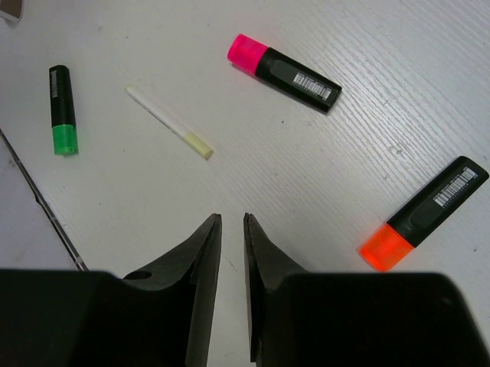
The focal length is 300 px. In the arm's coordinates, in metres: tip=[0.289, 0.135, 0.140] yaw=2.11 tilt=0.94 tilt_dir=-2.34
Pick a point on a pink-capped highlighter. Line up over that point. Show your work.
Pink-capped highlighter: at (285, 73)
Going straight down, the gripper lands at: (286, 207)
Offset right in the image ~ 0.002 m
Offset up in the image ~ 0.115 m
Image right, in the arm's axes = (cos(yaw), sin(yaw)) = (cos(2.11), sin(2.11)) = (-0.513, 0.858)
Image up, in the arm's axes = (-sin(yaw), cos(yaw)) = (-0.858, -0.513)
Move = offset right * image right + offset up * image up = 0.002 * (-0.513, 0.858) + 0.115 * (-0.858, -0.513) = (-0.100, -0.057) m
Target = tip + move = (0.289, 0.135) + (-0.100, -0.057) = (0.189, 0.078) m
Length of the move = sqrt((-0.100)**2 + (-0.057)**2) = 0.115 m
Lined up before moving (within 0.02 m)? 0.115 >= 0.02, so no
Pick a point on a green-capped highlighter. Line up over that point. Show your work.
Green-capped highlighter: at (63, 109)
Going straight down, the gripper lands at: (286, 207)
Offset right in the image ~ -0.258 m
Offset up in the image ~ 0.108 m
Image right, in the arm's axes = (cos(yaw), sin(yaw)) = (cos(2.11), sin(2.11)) = (-0.513, 0.858)
Image up, in the arm's axes = (-sin(yaw), cos(yaw)) = (-0.858, -0.513)
Move = offset right * image right + offset up * image up = -0.258 * (-0.513, 0.858) + 0.108 * (-0.858, -0.513) = (0.040, -0.277) m
Target = tip + move = (0.289, 0.135) + (0.040, -0.277) = (0.329, -0.142) m
Length of the move = sqrt(0.040**2 + (-0.277)**2) = 0.280 m
Lined up before moving (within 0.02 m)? 0.280 >= 0.02, so no
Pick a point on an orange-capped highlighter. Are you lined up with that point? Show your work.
Orange-capped highlighter: at (425, 215)
Going straight down, the gripper lands at: (286, 207)
Offset right in the image ~ 0.108 m
Offset up in the image ~ -0.002 m
Image right, in the arm's axes = (cos(yaw), sin(yaw)) = (cos(2.11), sin(2.11)) = (-0.513, 0.858)
Image up, in the arm's axes = (-sin(yaw), cos(yaw)) = (-0.858, -0.513)
Move = offset right * image right + offset up * image up = 0.108 * (-0.513, 0.858) + (-0.002) * (-0.858, -0.513) = (-0.054, 0.094) m
Target = tip + move = (0.289, 0.135) + (-0.054, 0.094) = (0.235, 0.229) m
Length of the move = sqrt((-0.054)**2 + 0.094**2) = 0.108 m
Lined up (within 0.02 m)? 0.108 >= 0.02, so no
